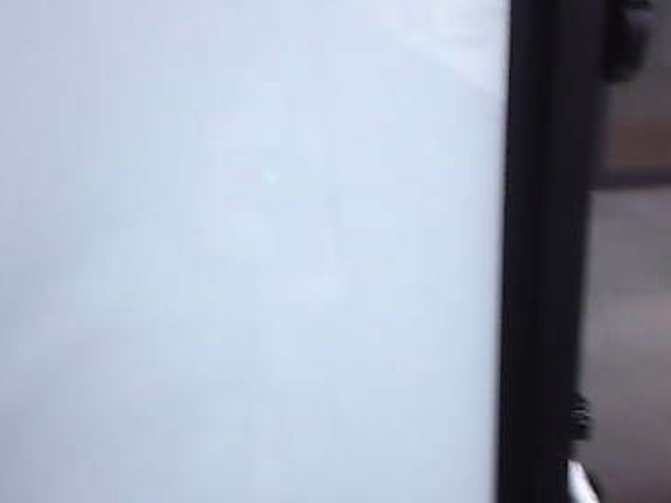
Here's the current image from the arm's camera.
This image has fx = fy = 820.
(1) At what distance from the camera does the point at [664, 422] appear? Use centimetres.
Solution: I'd estimate 178 centimetres.
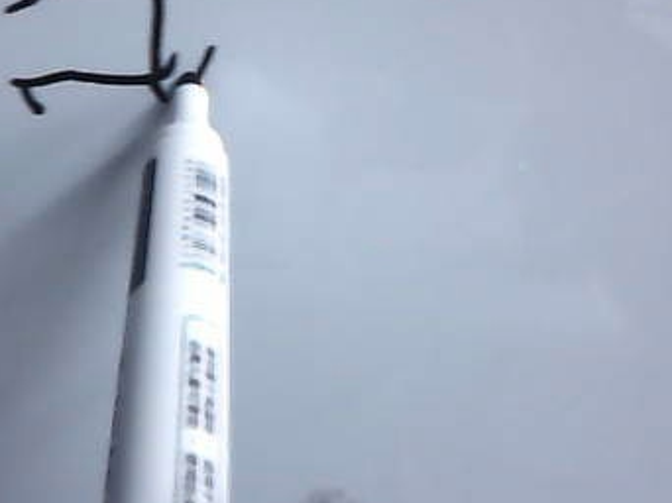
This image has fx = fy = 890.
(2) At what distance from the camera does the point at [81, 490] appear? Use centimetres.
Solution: I'd estimate 21 centimetres.
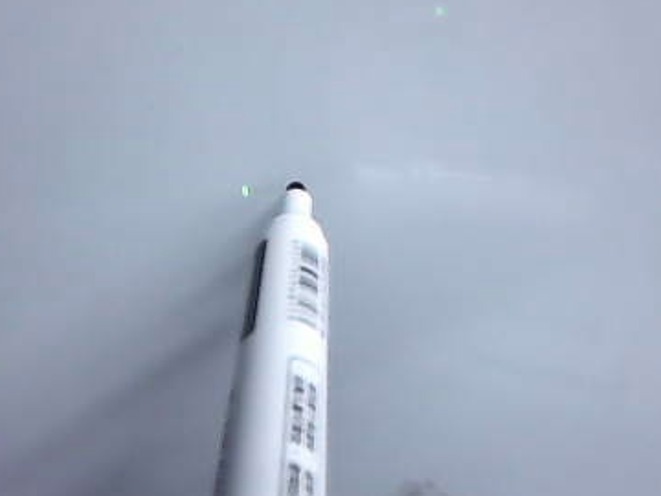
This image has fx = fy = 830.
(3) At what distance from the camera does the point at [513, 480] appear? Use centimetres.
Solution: I'd estimate 19 centimetres.
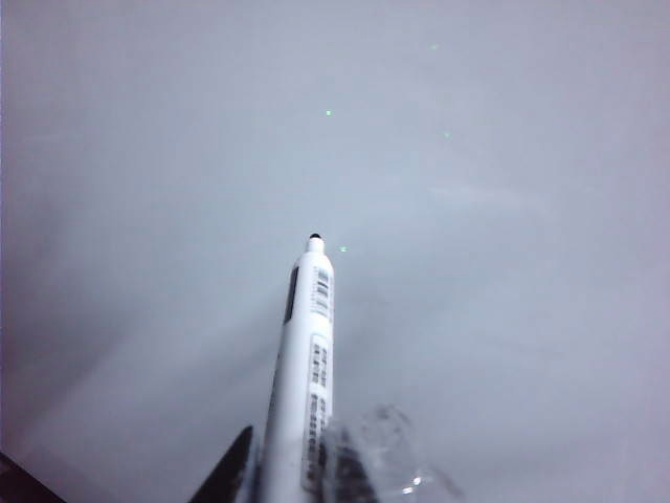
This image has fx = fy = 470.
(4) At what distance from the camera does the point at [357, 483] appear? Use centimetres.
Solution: I'd estimate 8 centimetres.
